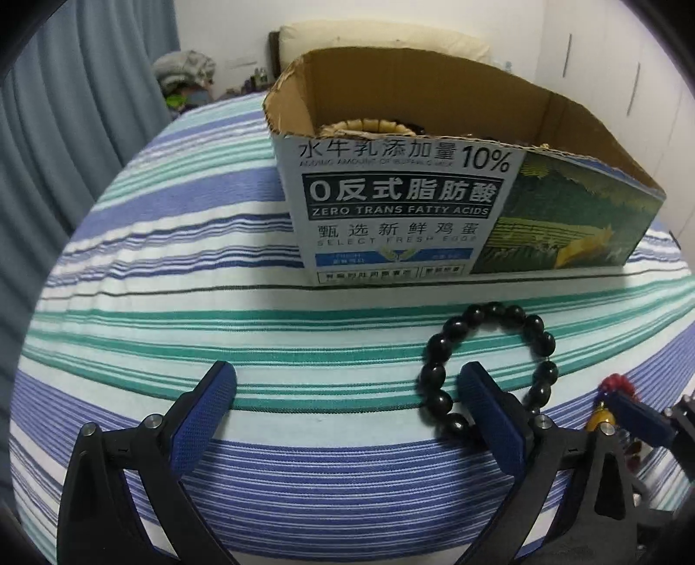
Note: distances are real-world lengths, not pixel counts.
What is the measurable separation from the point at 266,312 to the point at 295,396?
4.4 cm

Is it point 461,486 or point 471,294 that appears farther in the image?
point 471,294

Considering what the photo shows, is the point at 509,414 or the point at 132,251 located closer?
the point at 509,414

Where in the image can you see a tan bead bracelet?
(360, 126)

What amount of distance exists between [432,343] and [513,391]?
48 mm

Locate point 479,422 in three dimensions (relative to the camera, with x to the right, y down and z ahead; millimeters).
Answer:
(51, 51, 83)

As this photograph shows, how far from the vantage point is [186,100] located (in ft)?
4.367

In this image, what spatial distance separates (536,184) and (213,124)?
40.5cm

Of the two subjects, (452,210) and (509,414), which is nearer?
(509,414)

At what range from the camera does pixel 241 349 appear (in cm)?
11.6

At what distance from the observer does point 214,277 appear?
140 millimetres

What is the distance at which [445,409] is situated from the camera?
3.66 inches

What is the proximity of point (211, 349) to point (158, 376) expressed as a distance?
0.035 metres

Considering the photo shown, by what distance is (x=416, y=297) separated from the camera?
13.1cm

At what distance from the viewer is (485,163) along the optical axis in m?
0.078

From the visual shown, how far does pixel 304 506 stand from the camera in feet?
0.252

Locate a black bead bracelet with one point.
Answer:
[535, 324]

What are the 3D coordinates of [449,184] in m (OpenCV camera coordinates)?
(0.038, -0.037, 0.087)

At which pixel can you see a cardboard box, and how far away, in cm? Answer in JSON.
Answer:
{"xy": [391, 209], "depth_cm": 9.7}

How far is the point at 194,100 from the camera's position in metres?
1.387
